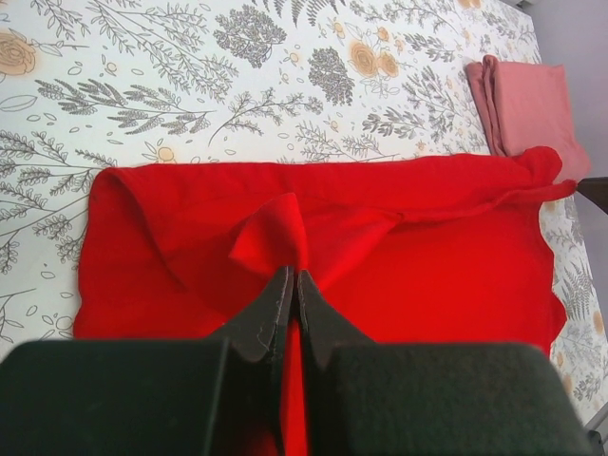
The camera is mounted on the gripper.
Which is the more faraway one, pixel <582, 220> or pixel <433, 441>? Pixel <582, 220>.
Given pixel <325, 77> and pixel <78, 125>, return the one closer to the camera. Pixel <78, 125>.
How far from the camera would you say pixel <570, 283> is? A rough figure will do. Roughly 24 inches.
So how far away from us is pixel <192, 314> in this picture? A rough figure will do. Roughly 10 inches.
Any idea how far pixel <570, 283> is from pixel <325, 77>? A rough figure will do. Roughly 21 inches.
